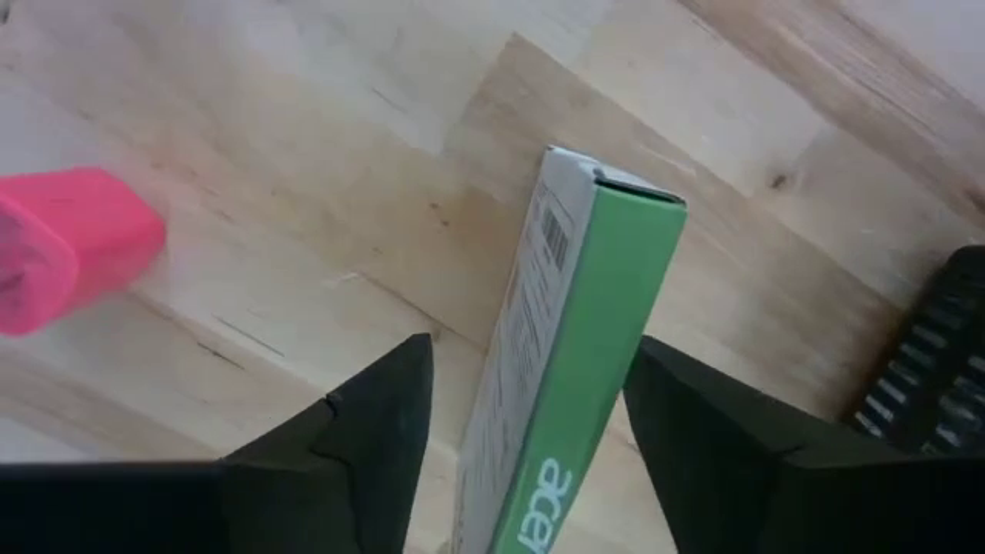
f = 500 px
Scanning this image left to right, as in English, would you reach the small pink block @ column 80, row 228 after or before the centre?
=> before
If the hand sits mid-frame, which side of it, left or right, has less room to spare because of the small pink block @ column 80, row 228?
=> left
